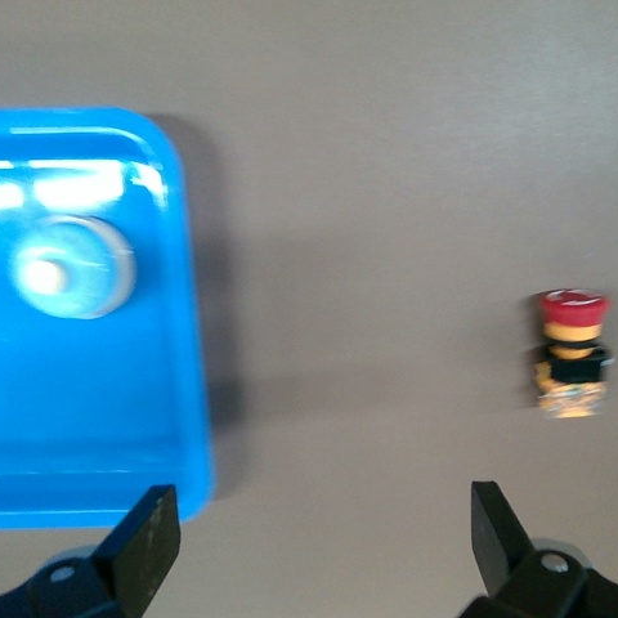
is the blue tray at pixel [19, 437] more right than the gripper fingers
No.

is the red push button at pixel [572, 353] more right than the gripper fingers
Yes.

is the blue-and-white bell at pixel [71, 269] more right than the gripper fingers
No.

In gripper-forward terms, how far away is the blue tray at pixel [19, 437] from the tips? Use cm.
18.0

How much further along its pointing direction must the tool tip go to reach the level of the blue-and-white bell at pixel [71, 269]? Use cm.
12.6

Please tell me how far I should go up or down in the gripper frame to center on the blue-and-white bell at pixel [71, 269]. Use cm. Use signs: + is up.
6.9

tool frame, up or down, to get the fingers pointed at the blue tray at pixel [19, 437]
down

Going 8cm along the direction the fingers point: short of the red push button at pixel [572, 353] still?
Yes.

